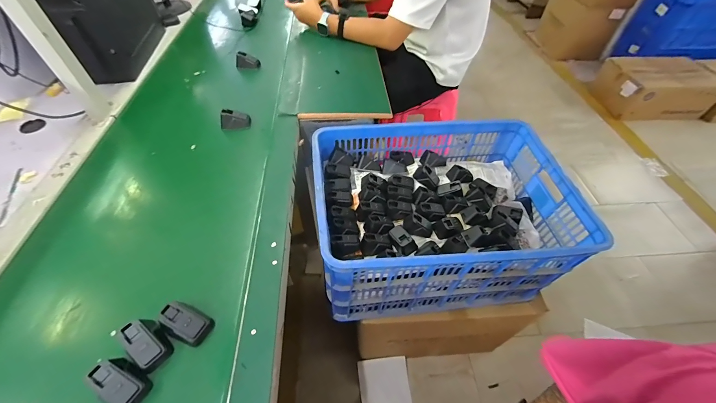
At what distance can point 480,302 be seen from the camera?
2.596 feet

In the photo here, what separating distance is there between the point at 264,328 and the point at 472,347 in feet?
2.590

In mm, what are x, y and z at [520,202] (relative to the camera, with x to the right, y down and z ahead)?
(423, 4, 782)

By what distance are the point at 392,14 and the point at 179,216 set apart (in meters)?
0.964

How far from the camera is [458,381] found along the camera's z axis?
1011 mm

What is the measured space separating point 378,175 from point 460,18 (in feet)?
2.492

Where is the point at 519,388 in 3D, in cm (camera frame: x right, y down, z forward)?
(54.5, 63.1, 101.5)

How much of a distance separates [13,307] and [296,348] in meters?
0.794

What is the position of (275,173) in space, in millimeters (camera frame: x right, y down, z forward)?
(-162, -55, 591)

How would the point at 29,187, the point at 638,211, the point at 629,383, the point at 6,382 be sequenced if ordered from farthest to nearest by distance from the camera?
the point at 638,211 > the point at 29,187 > the point at 6,382 > the point at 629,383

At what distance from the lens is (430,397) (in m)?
0.984

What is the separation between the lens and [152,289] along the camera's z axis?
855 mm

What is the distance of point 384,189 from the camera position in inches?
29.97

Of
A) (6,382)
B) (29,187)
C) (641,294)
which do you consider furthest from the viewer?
(641,294)

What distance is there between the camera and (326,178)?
765 millimetres

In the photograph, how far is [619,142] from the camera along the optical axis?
69.87 inches

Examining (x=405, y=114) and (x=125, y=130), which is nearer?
(x=125, y=130)

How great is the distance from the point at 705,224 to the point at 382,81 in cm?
166.7

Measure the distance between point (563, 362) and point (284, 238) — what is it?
0.434 m

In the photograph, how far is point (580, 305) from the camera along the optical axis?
133.6 cm

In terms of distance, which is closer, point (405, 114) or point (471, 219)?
point (471, 219)

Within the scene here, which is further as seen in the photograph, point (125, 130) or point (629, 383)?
point (125, 130)

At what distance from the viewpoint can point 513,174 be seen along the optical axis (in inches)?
34.05
